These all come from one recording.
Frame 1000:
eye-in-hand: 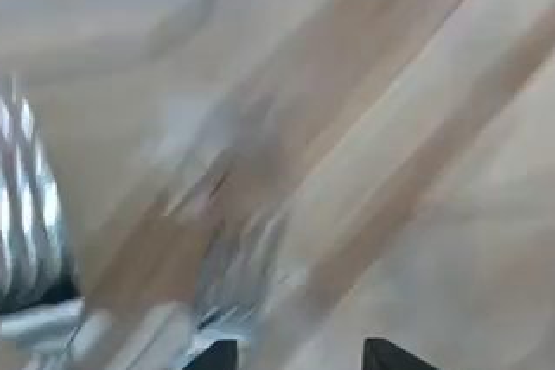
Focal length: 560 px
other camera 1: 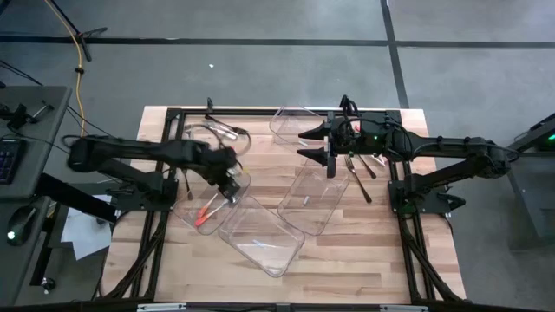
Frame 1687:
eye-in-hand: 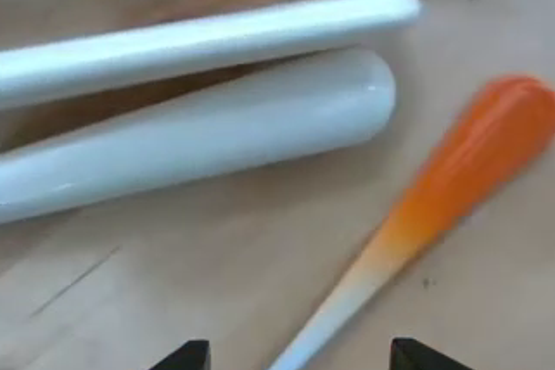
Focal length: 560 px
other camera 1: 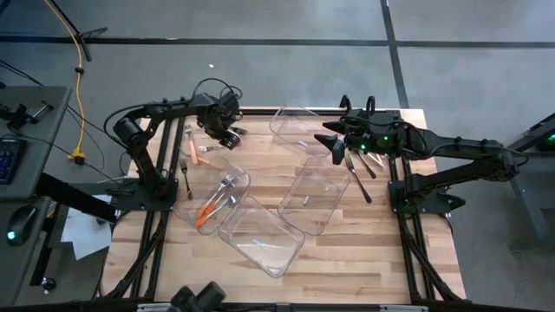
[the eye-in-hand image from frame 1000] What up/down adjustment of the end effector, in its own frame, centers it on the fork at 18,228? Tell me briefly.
0.3 cm up in the wrist view.
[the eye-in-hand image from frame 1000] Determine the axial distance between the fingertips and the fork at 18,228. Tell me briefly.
Roughly 8.6 cm.
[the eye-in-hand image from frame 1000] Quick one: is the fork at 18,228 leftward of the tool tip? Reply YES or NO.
YES
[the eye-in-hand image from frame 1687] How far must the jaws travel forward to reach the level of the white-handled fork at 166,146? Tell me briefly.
Approximately 1.3 cm.
